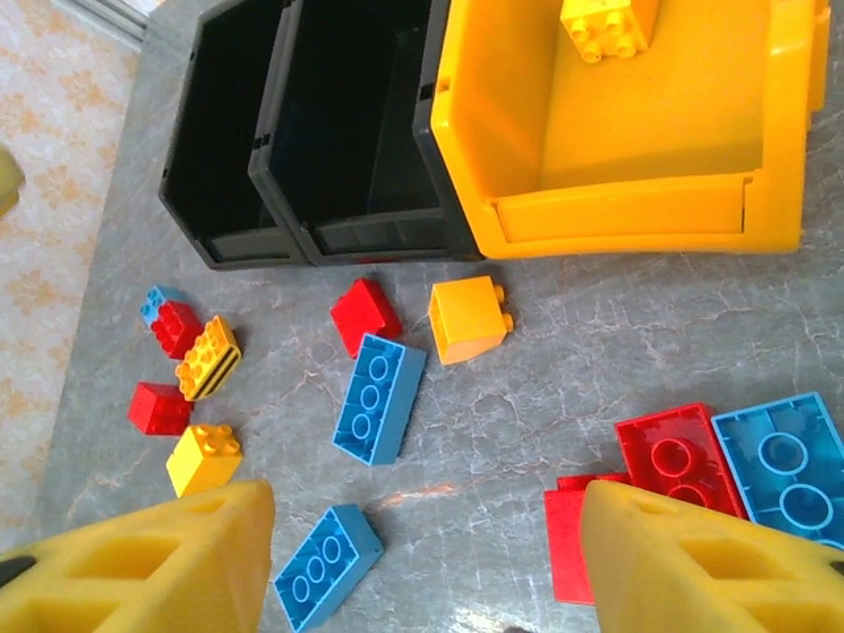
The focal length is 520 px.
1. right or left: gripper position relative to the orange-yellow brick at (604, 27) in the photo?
left
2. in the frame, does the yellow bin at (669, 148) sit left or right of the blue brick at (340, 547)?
right
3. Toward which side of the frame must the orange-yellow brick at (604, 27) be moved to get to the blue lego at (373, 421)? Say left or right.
left
